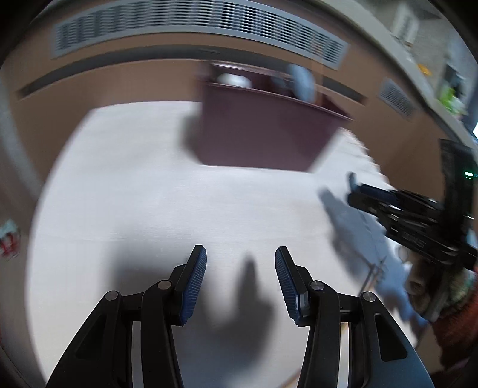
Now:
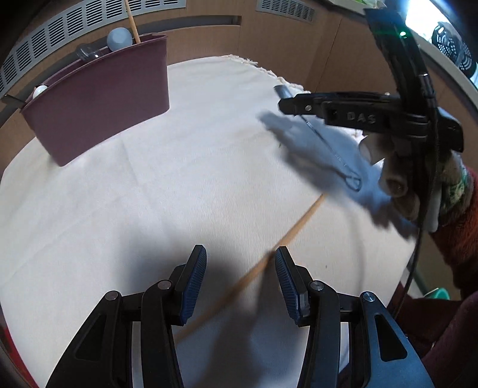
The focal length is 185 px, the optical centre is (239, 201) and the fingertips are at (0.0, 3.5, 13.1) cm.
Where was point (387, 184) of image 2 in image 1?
[410, 285]
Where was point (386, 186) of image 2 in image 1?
[408, 286]
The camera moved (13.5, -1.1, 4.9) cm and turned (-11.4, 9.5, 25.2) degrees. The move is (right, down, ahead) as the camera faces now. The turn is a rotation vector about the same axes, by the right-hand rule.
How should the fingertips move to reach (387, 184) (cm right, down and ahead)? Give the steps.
In image 1: (410, 285)
Lens distortion: too large to triangulate
Depth by eye ≈ 14.5 cm
Right of the camera ≈ 15.4 cm
Down from the camera ≈ -1.7 cm
From the fingertips = (right, down, depth) − fingertips = (15.4, -1.7, 14.5) − (0.0, 3.5, 13.1) = (15.4, -5.2, 1.4) cm
Between the fingers? no
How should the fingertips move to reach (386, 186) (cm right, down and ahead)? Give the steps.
In image 1: (408, 286)
Lens distortion: too large to triangulate
Depth by eye ≈ 14.9 cm
Right of the camera ≈ 15.5 cm
Down from the camera ≈ -1.5 cm
From the fingertips = (right, down, depth) − fingertips = (15.5, -1.5, 14.9) − (0.0, 3.5, 13.1) = (15.5, -5.0, 1.8) cm
Between the fingers? no
